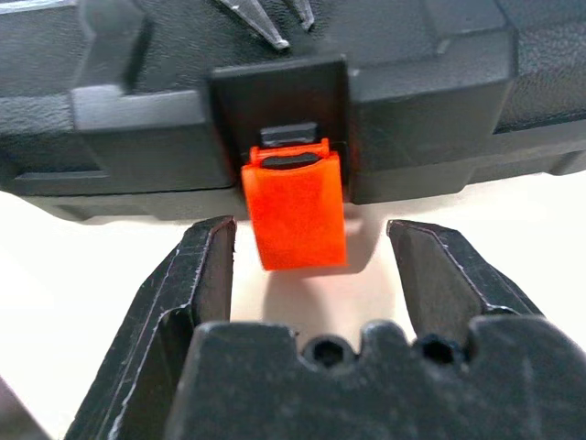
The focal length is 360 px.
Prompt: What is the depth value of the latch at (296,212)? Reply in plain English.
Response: From the viewpoint of this photo, the latch at (296,212) is 0.101 m away.

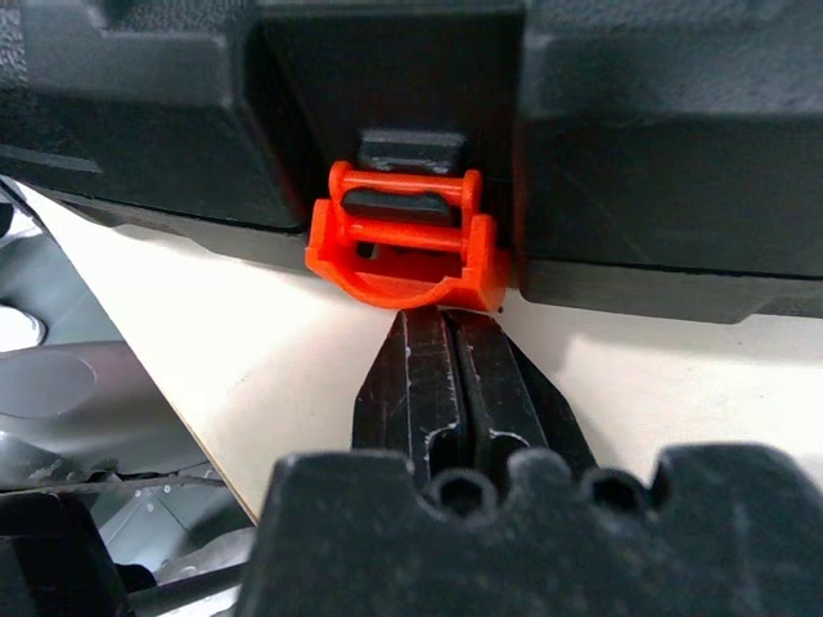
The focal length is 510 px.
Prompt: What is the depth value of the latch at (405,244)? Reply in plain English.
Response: From the viewpoint of this photo, the latch at (405,244) is 0.075 m away.

